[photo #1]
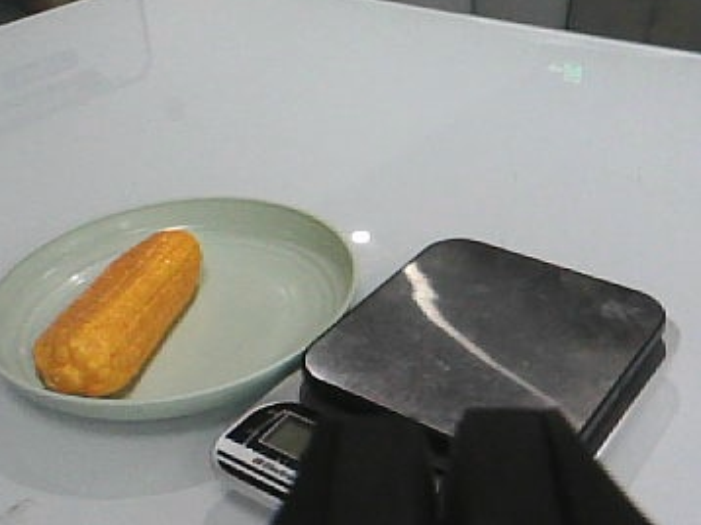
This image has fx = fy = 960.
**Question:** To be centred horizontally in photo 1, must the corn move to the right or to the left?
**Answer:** right

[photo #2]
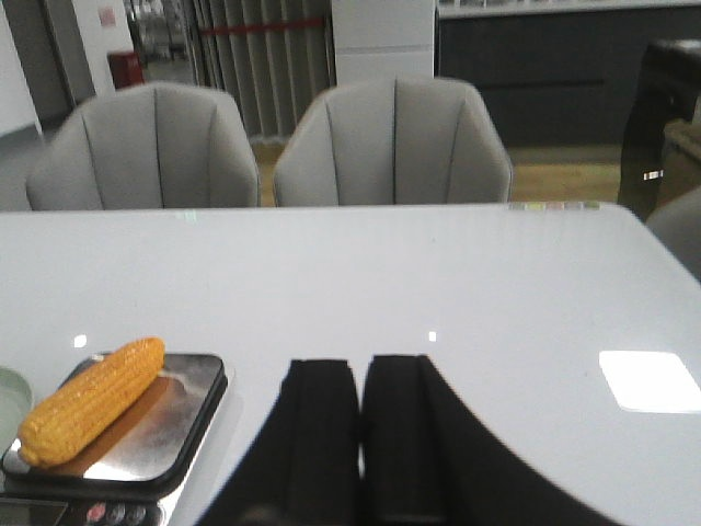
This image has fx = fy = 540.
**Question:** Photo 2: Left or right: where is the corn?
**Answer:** left

